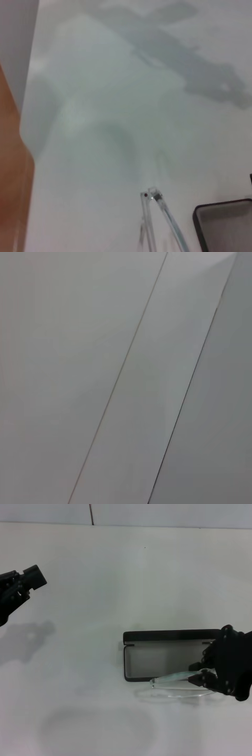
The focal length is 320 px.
camera range to pixel <203, 177> (centimetres): 35
range pixel <113, 120> to pixel <71, 228> (centimetres): 14
depth of the open case near <230, 226> (centimetres): 31
measured depth of pixel <33, 178> (centimetres): 34
pixel <113, 120> camera distance (centimetres): 39
depth at pixel <44, 158> (centimetres): 35
3D dist the open case near <230, 226> to pixel <33, 178> (centimetres): 20
distance between pixel <57, 234> and pixel <203, 177> (centimetres): 16
